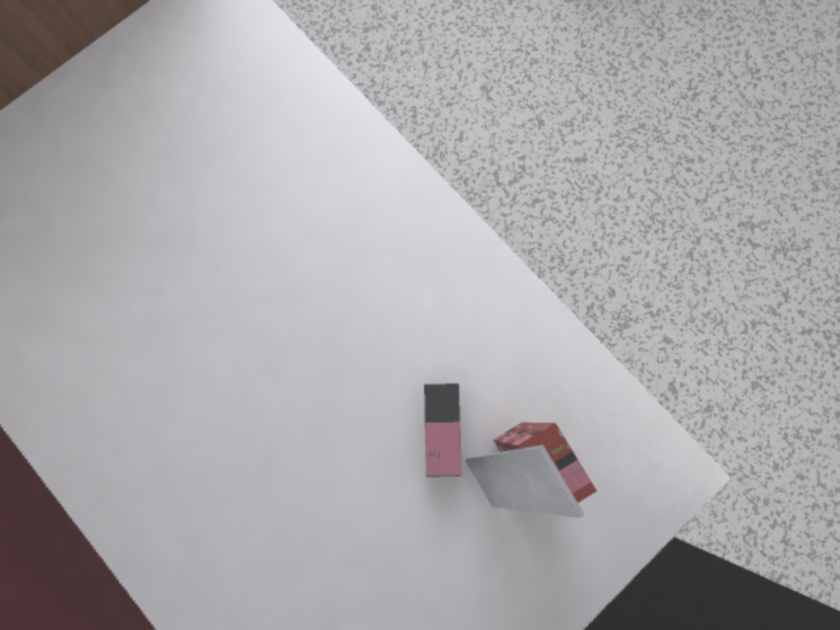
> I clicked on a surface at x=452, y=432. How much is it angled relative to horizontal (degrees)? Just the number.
0
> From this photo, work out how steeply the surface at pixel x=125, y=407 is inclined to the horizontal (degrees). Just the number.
0
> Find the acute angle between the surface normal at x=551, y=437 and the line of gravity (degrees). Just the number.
0
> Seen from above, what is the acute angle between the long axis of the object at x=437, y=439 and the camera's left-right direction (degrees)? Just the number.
89
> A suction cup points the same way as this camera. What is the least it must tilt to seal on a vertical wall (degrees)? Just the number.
80
